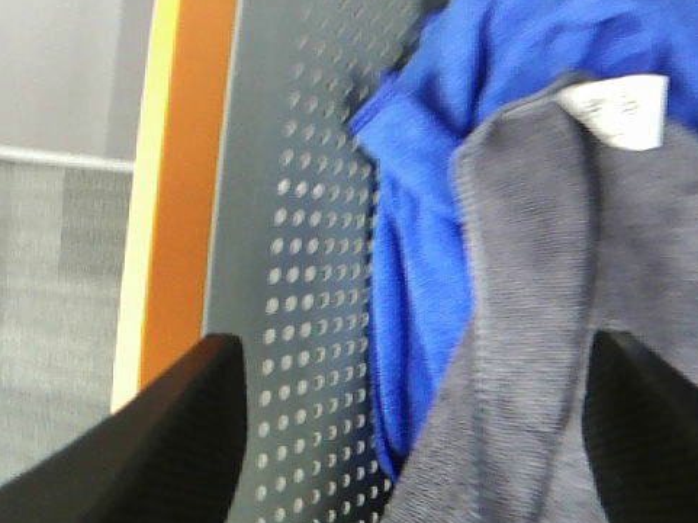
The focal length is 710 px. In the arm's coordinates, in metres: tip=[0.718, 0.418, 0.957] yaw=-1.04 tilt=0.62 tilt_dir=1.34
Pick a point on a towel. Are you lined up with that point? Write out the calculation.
Towel: at (647, 315)
Where the gripper would land if it went straight down: (594, 307)
Error right in the picture: about 0.018 m
Error up in the picture: about -0.001 m
Picture right, in the arm's axes = (cos(yaw), sin(yaw)) = (cos(-1.04), sin(-1.04)) = (0.506, -0.862)
Picture up, in the arm's axes = (-sin(yaw), cos(yaw)) = (0.862, 0.506)
Move = error right * picture right + error up * picture up = 0.018 * (0.506, -0.862) + (-0.001) * (0.862, 0.506) = (0.008, -0.016) m
New position = tip + move = (0.718, 0.418) + (0.008, -0.016) = (0.726, 0.402) m
Length of the move = sqrt(0.008^2 + (-0.016)^2) = 0.018 m
Lined up (within 0.02 m)? 0.018 < 0.02, so yes
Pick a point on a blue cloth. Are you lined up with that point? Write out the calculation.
Blue cloth: at (563, 39)
Where the gripper would land if it went straight down: (594, 307)
Error right in the picture: about -0.013 m
Error up in the picture: about 0.098 m
Picture right, in the arm's axes = (cos(yaw), sin(yaw)) = (cos(-1.04), sin(-1.04)) = (0.506, -0.862)
Picture up, in the arm's axes = (-sin(yaw), cos(yaw)) = (0.862, 0.506)
Move = error right * picture right + error up * picture up = -0.013 * (0.506, -0.862) + 0.098 * (0.862, 0.506) = (0.078, 0.061) m
New position = tip + move = (0.718, 0.418) + (0.078, 0.061) = (0.796, 0.479) m
Length of the move = sqrt(0.078^2 + 0.061^2) = 0.099 m
Lined up (within 0.02 m)? 0.099 >= 0.02, so no
